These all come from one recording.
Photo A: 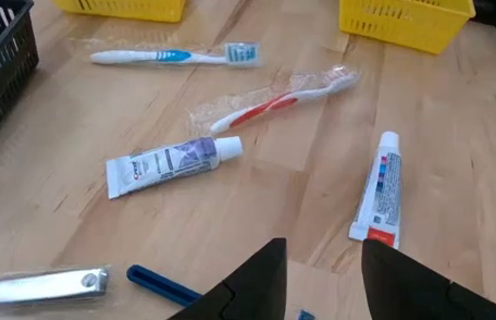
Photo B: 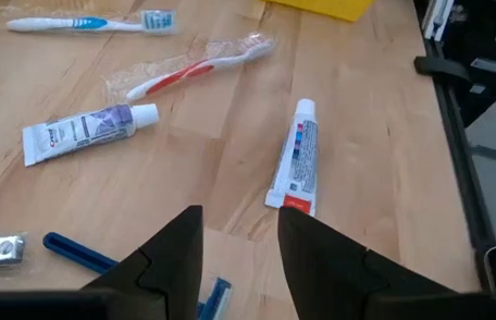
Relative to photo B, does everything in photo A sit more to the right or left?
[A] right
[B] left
A
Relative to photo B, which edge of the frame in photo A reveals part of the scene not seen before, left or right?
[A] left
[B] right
A
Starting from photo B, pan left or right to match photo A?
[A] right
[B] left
B
